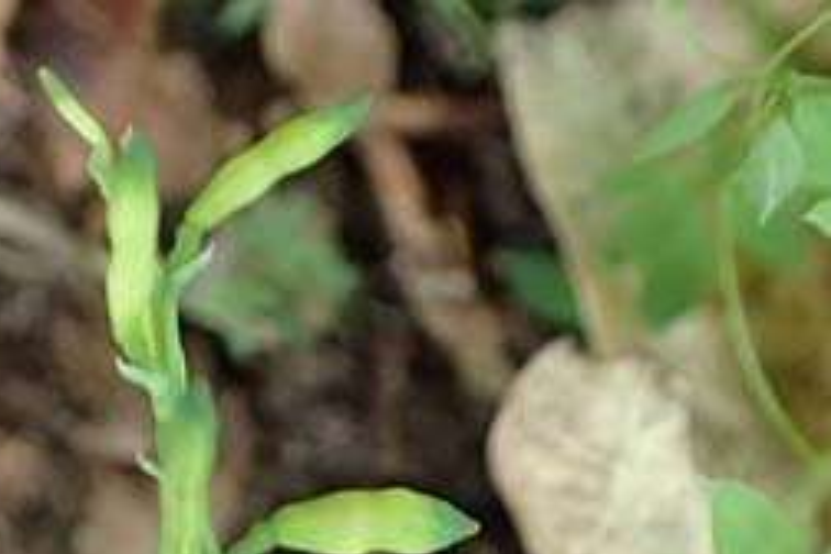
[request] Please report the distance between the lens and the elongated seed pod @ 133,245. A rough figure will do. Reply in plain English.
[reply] Roughly 26 centimeters.
